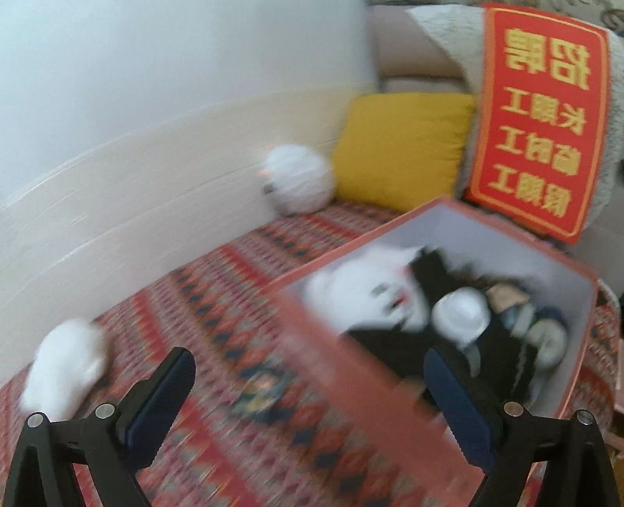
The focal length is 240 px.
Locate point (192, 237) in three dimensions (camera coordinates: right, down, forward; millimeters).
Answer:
(-270, -63, 605)

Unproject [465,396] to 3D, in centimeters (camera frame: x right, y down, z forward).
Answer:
(5.3, 4.4, 7.3)

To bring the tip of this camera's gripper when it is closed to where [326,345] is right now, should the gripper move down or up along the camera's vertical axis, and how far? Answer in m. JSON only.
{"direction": "down", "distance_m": 0.040}

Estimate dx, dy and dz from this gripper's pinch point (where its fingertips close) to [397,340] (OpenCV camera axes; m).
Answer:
(0.086, 0.037, 0.114)

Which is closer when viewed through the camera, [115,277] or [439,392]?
[439,392]

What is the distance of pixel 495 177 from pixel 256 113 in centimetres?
57.5

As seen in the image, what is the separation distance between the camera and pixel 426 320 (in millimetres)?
264

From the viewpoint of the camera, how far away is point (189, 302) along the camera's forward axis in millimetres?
465

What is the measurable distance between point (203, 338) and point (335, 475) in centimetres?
27.5

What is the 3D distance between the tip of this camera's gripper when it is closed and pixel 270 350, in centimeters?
24.8

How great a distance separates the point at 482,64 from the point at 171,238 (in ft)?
2.75

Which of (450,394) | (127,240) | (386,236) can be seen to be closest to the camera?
(450,394)

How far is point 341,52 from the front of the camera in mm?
623

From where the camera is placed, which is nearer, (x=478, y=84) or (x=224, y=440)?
(x=224, y=440)

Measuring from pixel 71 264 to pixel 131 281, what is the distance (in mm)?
157

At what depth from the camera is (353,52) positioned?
64.5cm

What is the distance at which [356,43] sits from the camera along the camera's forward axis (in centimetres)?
63.6

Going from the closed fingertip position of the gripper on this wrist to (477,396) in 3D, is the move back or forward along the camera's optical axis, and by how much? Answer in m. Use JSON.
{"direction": "back", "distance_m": 0.060}

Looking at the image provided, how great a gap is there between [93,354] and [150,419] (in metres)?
0.39

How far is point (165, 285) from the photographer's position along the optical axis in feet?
1.71

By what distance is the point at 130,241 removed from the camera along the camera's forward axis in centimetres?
51.5

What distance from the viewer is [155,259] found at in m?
0.57

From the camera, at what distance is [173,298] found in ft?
1.58

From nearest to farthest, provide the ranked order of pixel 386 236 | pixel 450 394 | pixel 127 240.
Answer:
pixel 450 394 < pixel 386 236 < pixel 127 240

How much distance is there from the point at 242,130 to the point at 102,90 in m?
0.34

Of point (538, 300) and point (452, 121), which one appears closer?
point (538, 300)

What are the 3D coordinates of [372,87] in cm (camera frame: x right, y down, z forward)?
(21.2, -57.1, 74.0)
